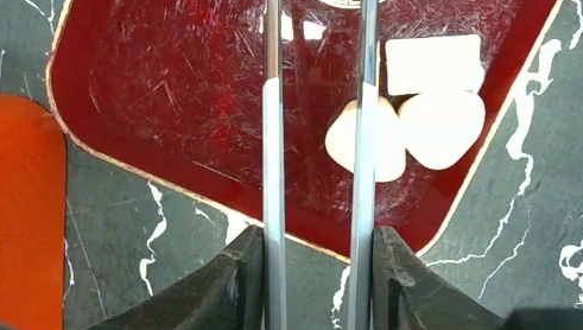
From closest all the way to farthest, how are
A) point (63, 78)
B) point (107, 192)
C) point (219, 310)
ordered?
1. point (219, 310)
2. point (63, 78)
3. point (107, 192)

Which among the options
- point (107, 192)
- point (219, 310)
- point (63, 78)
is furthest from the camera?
point (107, 192)

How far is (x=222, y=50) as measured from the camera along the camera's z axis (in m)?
0.216

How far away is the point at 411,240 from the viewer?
8.55 inches

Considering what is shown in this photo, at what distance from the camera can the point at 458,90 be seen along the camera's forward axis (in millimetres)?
194

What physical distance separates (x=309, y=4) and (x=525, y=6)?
8.7 cm

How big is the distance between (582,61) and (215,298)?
0.191 meters

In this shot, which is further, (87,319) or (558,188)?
(87,319)

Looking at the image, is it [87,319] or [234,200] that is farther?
[87,319]

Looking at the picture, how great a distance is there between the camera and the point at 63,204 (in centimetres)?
23.8

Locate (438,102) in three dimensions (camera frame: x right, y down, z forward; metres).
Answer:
(0.057, -0.024, 0.195)

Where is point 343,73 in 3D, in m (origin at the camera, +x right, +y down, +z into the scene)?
(0.022, -0.038, 0.214)

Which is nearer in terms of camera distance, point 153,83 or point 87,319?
point 153,83

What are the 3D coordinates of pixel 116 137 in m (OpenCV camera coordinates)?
(-0.071, -0.011, 0.221)

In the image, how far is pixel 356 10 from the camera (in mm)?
208

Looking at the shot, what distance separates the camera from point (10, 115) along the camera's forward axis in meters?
0.207

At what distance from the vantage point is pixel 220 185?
22.1 centimetres

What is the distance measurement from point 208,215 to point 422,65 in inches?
4.47

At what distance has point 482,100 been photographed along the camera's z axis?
0.669ft

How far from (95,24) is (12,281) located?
0.342 ft

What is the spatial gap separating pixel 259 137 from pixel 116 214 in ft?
0.244

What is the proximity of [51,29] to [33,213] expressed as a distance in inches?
2.97

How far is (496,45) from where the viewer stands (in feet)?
0.672
